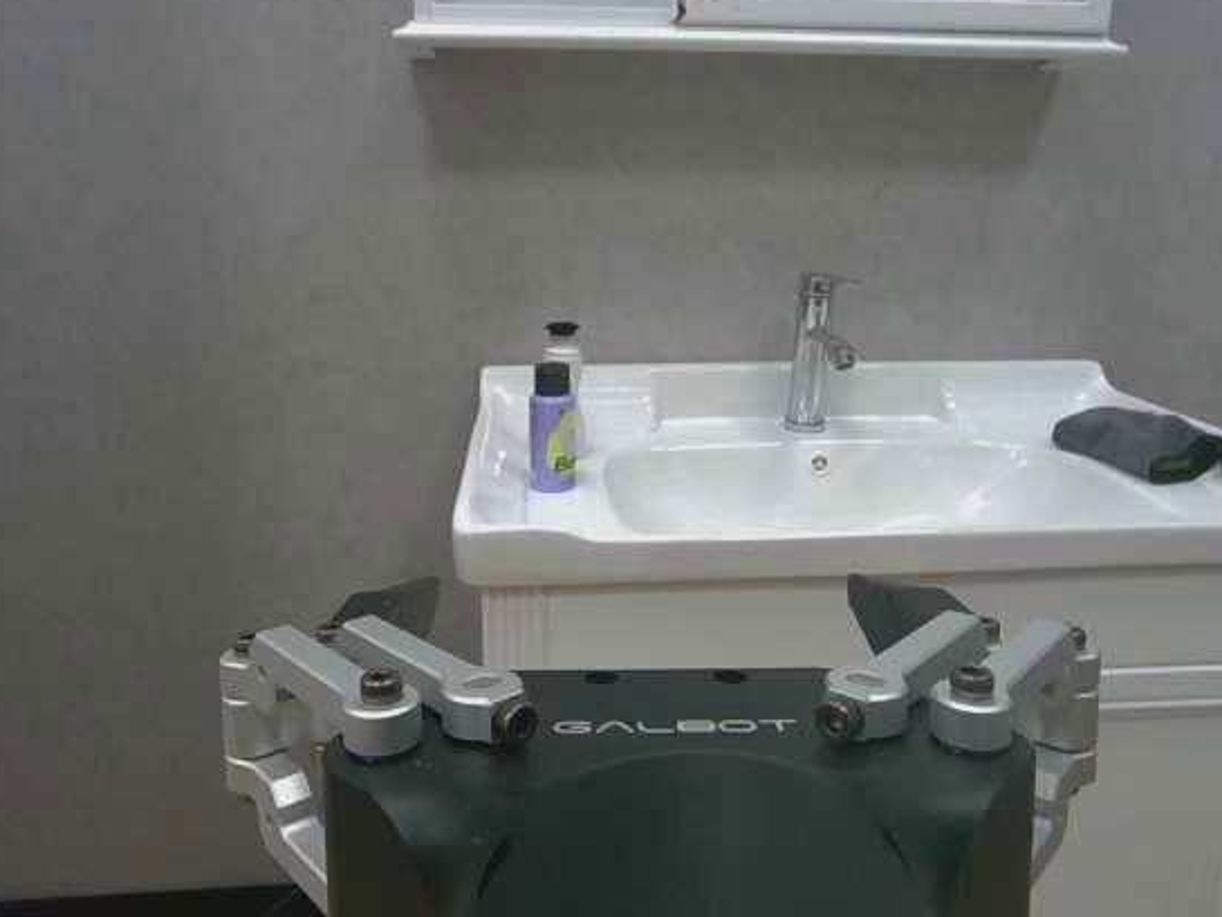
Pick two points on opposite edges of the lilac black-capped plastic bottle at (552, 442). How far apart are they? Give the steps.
Actual size ≈ 11.4 cm
Opposite edges: (552, 362), (552, 492)
Size in pixels = 492 - 362 = 130 px
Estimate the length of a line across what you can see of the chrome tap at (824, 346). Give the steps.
Actual size ≈ 17.7 cm
Opposite edges: (815, 431), (832, 273)
Size in pixels = √((832 - 815)² + (431 - 273)²) = 159 px
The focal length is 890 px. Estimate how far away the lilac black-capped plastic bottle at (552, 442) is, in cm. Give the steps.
Depth = focal length · actual size / size in pixels = 890 · 11.4 / 130 = 78.0 cm
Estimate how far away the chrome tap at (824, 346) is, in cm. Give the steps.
Depth = focal length · actual size / size in pixels = 890 · 17.7 / 159 = 99.1 cm
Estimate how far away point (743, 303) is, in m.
1.000
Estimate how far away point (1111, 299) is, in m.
1.033
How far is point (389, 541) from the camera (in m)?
1.027
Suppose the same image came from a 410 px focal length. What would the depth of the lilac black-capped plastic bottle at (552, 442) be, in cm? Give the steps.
Depth = focal length · actual size / size in pixels = 410 · 11.4 / 130 = 36.0 cm
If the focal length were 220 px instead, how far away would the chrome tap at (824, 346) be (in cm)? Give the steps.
Depth = focal length · actual size / size in pixels = 220 · 17.7 / 159 = 24.5 cm
